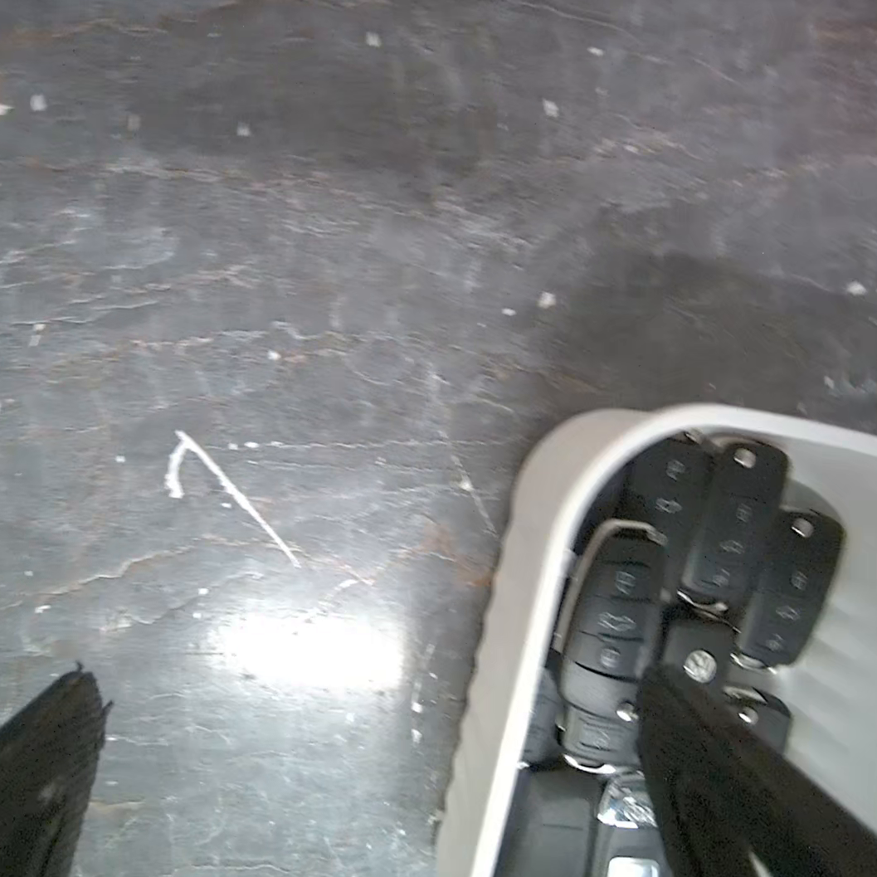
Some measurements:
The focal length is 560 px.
Reading the image line by line, starting at the top like a page of text, which of the white scratch at (x=185, y=443) or the car key at (x=794, y=577) comes later? Format: JSON
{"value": "the car key"}
Which direction, left or right, must x grow across the image so that the car key at (x=794, y=577) gets a smaller x than the white scratch at (x=185, y=443)? Format: JSON
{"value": "left"}
Hauling the car key at (x=794, y=577) over to the white scratch at (x=185, y=443), which side of the car key at (x=794, y=577) is the trailing side, right or left? Format: JSON
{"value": "right"}
